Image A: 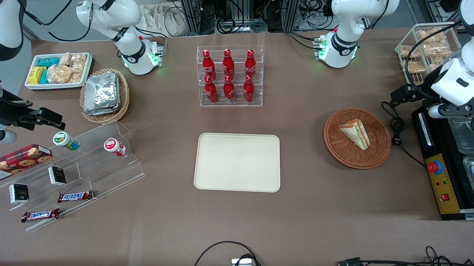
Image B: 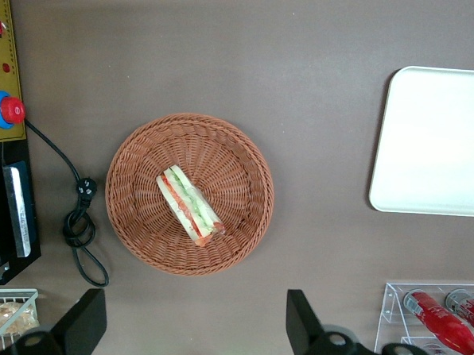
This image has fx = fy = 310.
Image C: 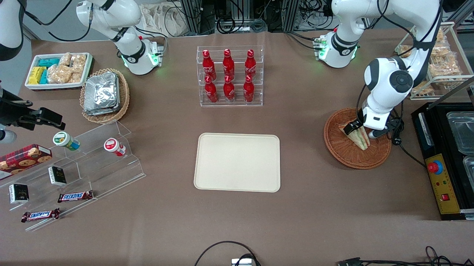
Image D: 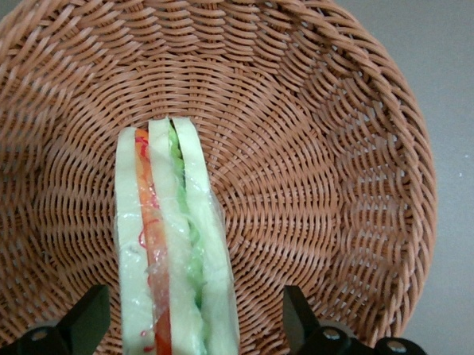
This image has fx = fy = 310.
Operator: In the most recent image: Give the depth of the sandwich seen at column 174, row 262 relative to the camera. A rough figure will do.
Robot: 135 mm
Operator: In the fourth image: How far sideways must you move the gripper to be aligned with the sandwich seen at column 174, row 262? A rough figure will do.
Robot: 9 mm to the left
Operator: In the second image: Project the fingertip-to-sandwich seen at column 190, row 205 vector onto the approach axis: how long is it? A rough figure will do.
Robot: 342 mm
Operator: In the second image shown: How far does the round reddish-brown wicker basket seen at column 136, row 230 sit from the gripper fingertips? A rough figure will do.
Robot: 441 mm
